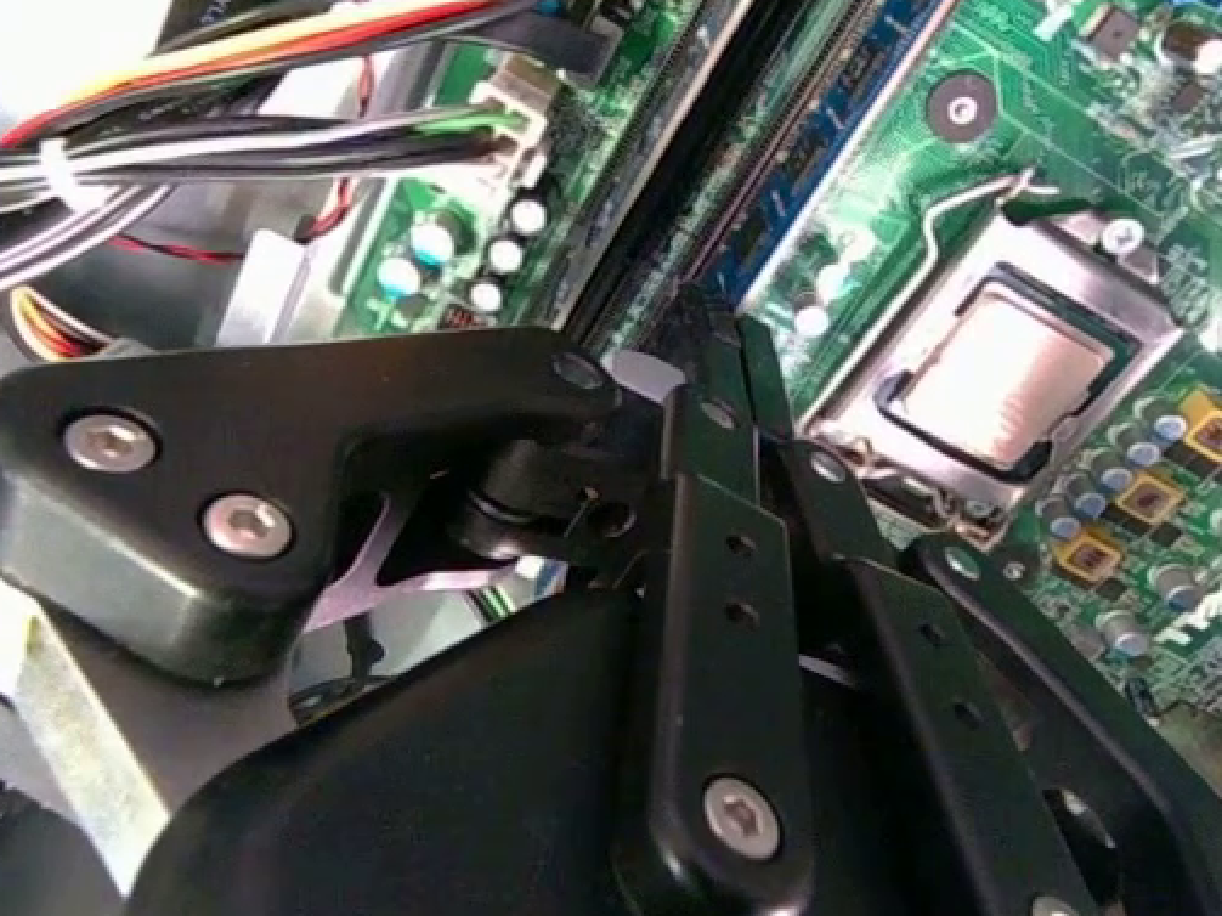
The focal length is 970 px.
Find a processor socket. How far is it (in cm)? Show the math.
Location: (975, 389)
Endpoints: (895, 477), (1100, 253)
Span in pixels = sqrt((1100 - 895)**2 + (477 - 253)**2) = 304 px
True span ~ 5.9 cm
Distance from the camera = focal length * true span / span in pixels = 970 * 5.9 / 304 = 18.8 cm
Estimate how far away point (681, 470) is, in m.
0.110
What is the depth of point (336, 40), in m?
0.116
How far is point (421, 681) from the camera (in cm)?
7.3
